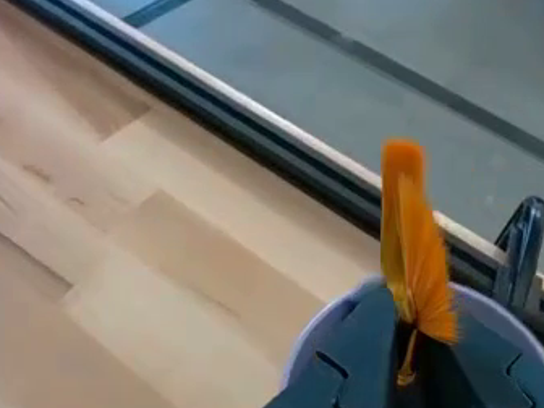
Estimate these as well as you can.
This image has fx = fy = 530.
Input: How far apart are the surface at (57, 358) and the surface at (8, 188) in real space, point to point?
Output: About 11.5 cm
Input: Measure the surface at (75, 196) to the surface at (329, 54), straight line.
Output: About 150.5 cm
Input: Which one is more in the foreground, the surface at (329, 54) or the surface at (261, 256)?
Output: The surface at (261, 256)
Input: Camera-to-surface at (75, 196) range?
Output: About 33.1 cm
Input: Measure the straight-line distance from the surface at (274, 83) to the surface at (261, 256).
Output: About 138.9 cm
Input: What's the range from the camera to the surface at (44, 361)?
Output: About 27.1 cm
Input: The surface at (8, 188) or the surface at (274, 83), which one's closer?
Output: The surface at (8, 188)
